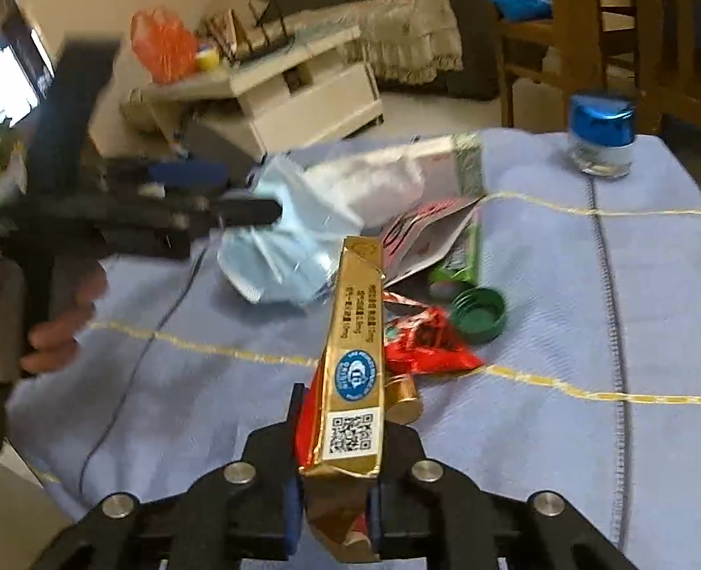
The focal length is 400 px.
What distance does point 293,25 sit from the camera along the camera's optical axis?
7.144 ft

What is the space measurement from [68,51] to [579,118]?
0.35 metres

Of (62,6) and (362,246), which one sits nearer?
(362,246)

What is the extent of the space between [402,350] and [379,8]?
197.6 cm

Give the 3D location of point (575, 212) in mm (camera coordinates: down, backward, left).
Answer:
(-55, -265, -172)

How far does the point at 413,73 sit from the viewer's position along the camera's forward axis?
160.1cm

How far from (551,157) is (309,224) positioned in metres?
0.23

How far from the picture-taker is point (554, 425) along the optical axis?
0.17 meters

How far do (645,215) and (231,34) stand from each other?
2016 mm

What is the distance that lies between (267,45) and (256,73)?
212 millimetres

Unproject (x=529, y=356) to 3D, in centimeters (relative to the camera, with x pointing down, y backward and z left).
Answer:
(3.7, -19.6, -9.6)

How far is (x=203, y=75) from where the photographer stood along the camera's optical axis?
146.7 cm

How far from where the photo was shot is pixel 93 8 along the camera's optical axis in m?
2.21

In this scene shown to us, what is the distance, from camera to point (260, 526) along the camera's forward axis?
0.211 feet

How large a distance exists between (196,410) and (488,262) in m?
0.21

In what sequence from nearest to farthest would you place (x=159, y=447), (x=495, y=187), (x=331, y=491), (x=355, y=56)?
(x=331, y=491) → (x=159, y=447) → (x=495, y=187) → (x=355, y=56)

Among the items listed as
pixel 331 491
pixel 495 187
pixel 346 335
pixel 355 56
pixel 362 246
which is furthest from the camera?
pixel 355 56

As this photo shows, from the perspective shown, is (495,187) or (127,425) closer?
(127,425)

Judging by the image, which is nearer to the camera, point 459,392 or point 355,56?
point 459,392

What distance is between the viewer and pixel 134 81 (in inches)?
107.88

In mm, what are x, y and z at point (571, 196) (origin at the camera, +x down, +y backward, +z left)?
(-71, -278, -176)

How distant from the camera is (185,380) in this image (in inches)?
10.06

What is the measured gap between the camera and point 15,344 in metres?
0.17
